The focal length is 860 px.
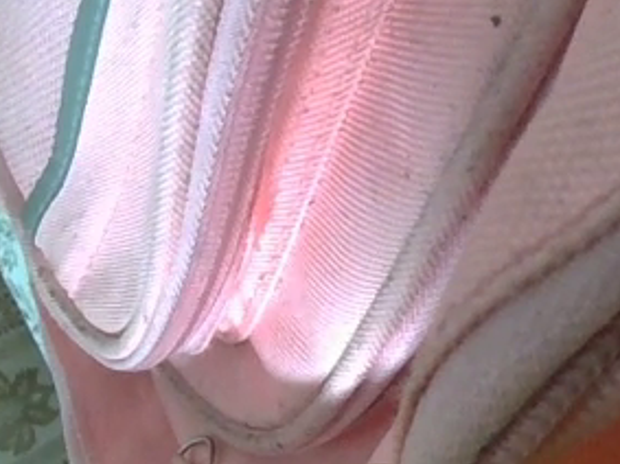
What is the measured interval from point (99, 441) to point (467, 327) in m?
0.14

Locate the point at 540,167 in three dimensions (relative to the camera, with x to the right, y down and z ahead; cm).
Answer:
(1.8, -0.5, 6.4)

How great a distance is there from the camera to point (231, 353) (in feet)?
0.55

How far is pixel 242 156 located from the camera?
0.439 ft

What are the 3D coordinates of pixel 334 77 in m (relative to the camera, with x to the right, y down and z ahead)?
(0.004, -0.022, 0.123)

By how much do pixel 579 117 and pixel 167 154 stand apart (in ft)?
0.29

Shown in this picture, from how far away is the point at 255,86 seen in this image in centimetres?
12.5

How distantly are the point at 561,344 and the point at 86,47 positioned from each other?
0.409 feet

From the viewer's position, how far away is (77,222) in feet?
0.58

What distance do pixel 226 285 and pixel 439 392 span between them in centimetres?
9.0

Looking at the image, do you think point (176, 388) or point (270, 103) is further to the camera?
point (176, 388)

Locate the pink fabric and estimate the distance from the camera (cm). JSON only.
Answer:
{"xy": [351, 31], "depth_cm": 11.7}

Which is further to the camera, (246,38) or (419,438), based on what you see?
(246,38)

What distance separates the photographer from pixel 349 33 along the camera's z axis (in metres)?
0.12

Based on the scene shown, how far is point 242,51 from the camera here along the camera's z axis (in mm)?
121

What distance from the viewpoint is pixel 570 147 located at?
62mm

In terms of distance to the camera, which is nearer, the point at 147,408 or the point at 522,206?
the point at 522,206

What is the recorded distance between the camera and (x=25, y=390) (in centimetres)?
71.1
